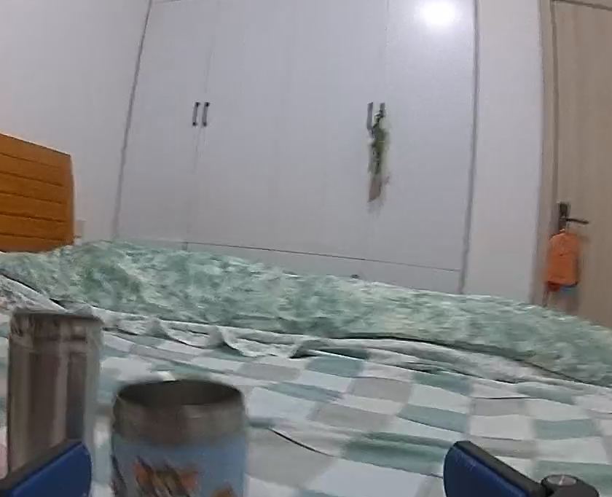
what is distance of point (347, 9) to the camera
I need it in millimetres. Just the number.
2408
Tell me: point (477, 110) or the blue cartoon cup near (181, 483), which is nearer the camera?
blue cartoon cup near (181, 483)
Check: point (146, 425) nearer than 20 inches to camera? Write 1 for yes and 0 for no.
1
